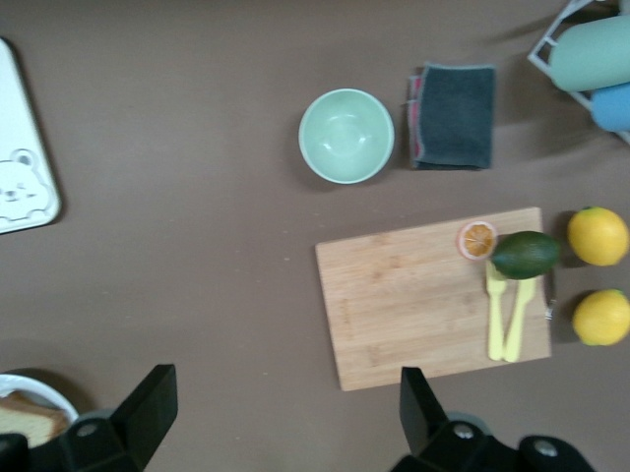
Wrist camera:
Question: Measure the straight-line distance from point column 425, row 35 to point column 540, row 48.
A. 159 millimetres
B. 112 millimetres
Answer: A.

Question: Tell me which of point column 425, row 35 and point column 198, row 417 sits nearer to the lens.
A. point column 198, row 417
B. point column 425, row 35
Answer: B.

Question: How far is point column 278, row 209 from me, looking through this camera?
A. 558 millimetres
B. 831 millimetres
Answer: A.

Question: Find the distance between point column 540, row 48 and the camera.
A. 265 millimetres
B. 518 millimetres
Answer: B.

Question: How far does point column 384, row 363 lie from the point of view of this shot?
A. 1174 millimetres
B. 585 millimetres
C. 829 millimetres
D. 413 millimetres
Answer: B.

Question: Is point column 89, row 186 more than 300 millimetres from where the picture was taken?
A. No
B. Yes
Answer: B.

